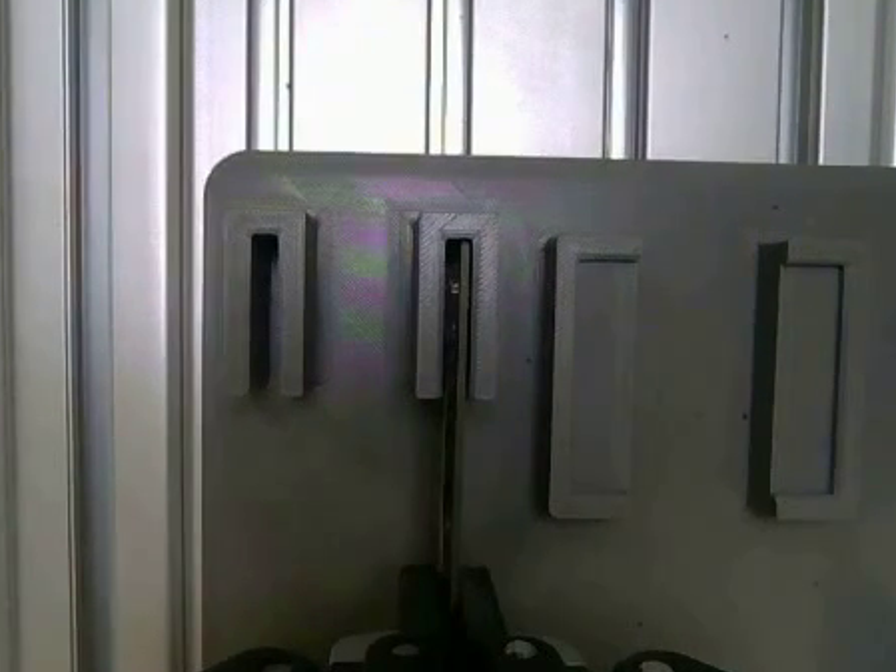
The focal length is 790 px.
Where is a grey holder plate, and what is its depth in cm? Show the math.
Location: (721, 469)
Edges: (609, 660), (624, 164)
Apparent size = √((624 - 609)² + (660 - 164)²) = 496 px
Physical size ≈ 10.8 cm
Depth = focal length · physical size / apparent size = 790 · 10.8 / 496 = 17.2 cm
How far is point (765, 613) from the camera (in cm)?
17.2
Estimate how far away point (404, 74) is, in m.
0.17
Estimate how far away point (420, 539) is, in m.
0.17
